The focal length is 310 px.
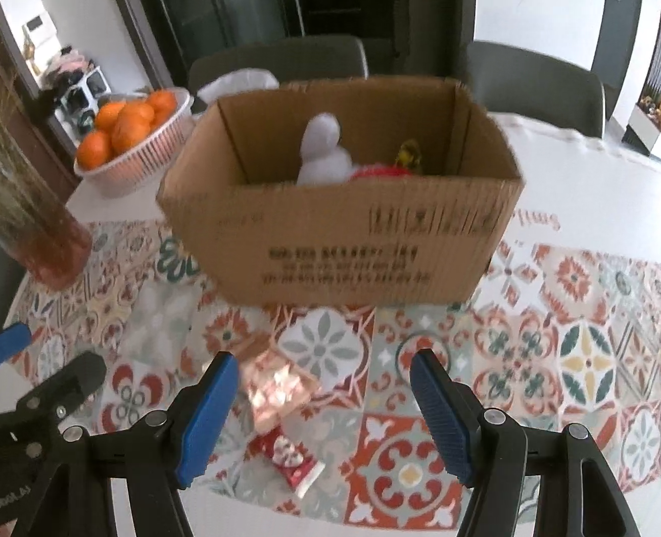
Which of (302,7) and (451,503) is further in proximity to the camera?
(302,7)

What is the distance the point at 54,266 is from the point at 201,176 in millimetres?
323

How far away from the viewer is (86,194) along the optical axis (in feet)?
1.568

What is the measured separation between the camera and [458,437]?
0.072 metres

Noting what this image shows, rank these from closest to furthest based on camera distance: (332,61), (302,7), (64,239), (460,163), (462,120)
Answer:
(462,120) < (460,163) < (64,239) < (332,61) < (302,7)

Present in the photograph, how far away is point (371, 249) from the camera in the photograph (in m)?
0.208

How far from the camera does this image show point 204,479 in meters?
0.214

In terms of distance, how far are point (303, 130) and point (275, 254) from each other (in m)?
0.142

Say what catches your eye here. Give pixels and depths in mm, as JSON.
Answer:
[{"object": "white plush", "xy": [324, 148], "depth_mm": 272}, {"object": "red-and-white packet", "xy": [291, 459], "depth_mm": 207}, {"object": "open cardboard box", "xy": [344, 229], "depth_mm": 192}]

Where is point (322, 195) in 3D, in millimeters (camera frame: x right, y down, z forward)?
(-4, -40, 169)

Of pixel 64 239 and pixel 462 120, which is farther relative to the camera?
pixel 64 239

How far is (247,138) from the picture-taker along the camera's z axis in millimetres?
294

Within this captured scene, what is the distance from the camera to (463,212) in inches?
6.73

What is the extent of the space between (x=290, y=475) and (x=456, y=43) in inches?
58.63

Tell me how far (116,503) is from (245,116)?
42.5 cm

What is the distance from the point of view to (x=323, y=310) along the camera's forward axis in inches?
11.51

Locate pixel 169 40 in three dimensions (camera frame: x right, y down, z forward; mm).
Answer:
(-823, -1189, 1130)

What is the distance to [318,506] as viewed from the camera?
0.198 metres
